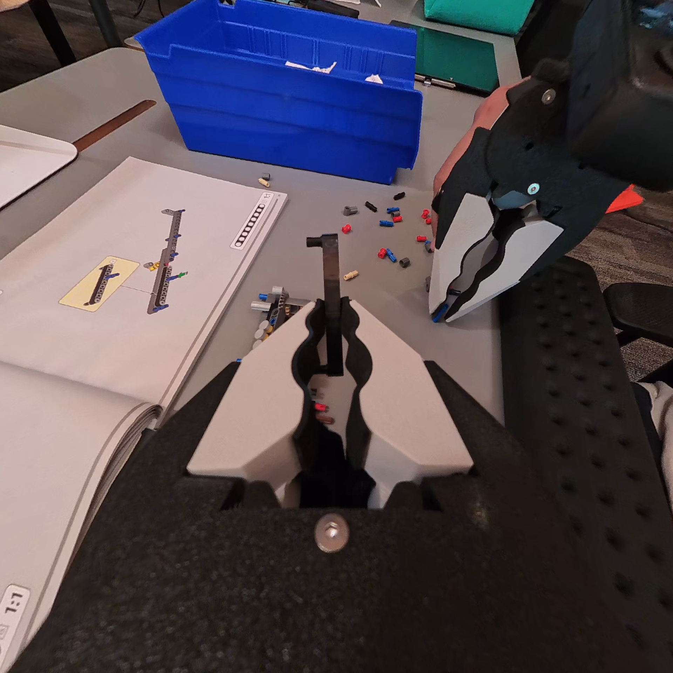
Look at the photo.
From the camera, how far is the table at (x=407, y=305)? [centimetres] 26.6 centimetres
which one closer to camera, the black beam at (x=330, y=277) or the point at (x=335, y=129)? The black beam at (x=330, y=277)
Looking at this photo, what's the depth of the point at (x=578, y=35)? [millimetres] 126 millimetres
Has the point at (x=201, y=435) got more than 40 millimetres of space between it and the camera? Yes
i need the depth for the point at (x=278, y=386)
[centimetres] 8.6 centimetres
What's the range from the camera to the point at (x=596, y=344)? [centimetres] 24.0 centimetres
